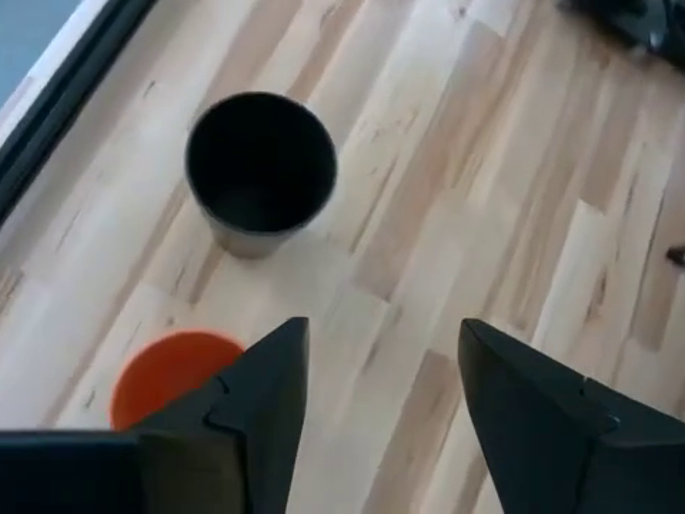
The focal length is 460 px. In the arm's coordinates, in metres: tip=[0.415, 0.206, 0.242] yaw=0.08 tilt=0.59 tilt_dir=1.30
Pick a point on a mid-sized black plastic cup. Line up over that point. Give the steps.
Mid-sized black plastic cup: at (259, 154)
Spot straight below the gripper: (289, 352)
Error right in the image ≈ -0.031 m
Error up in the image ≈ 0.124 m
Image right, in the arm's axes = (cos(yaw), sin(yaw)) = (cos(0.08), sin(0.08)) = (0.997, 0.080)
Image up, in the arm's axes = (-sin(yaw), cos(yaw)) = (-0.080, 0.997)
Move = error right * image right + error up * image up = -0.031 * (0.997, 0.080) + 0.124 * (-0.080, 0.997) = (-0.041, 0.121) m
Goal = tip + move = (0.415, 0.206) + (-0.041, 0.121) = (0.374, 0.327) m
Length of the move = sqrt((-0.041)^2 + 0.121^2) = 0.128 m
Lined up already (within 0.02 m)? 0.128 >= 0.02, so no
